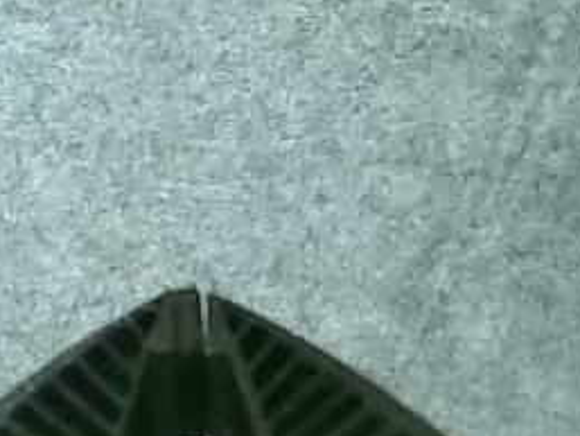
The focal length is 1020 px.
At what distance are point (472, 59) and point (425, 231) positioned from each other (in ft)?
0.13

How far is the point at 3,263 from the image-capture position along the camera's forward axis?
0.26 meters

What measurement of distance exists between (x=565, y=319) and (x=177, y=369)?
0.416 ft

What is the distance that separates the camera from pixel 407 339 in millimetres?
237

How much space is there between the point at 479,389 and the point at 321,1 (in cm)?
9.7

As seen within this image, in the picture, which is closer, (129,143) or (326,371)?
(326,371)

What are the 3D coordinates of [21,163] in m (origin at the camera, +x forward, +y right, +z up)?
(0.261, -0.069, 0.014)

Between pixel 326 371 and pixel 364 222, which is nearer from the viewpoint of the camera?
pixel 326 371

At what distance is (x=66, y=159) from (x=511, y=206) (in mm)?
111

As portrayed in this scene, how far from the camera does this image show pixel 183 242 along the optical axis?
0.821ft

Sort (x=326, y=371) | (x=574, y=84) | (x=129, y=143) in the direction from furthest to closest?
(x=129, y=143)
(x=574, y=84)
(x=326, y=371)

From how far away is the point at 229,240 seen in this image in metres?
0.25

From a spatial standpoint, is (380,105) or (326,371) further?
(380,105)

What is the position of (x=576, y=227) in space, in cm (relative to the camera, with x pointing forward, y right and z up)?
(22.7, 6.3, -0.2)

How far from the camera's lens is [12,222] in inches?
10.31

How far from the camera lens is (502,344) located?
9.09 inches

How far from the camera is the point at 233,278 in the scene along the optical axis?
0.25m

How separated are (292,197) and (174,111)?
1.45 inches

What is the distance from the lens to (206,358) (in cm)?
12.7

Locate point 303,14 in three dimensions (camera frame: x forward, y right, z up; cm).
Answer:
(24.2, 0.3, 4.9)

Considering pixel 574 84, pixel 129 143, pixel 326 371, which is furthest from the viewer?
pixel 129 143

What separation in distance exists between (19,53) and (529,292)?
0.14 metres

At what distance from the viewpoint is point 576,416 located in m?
0.23
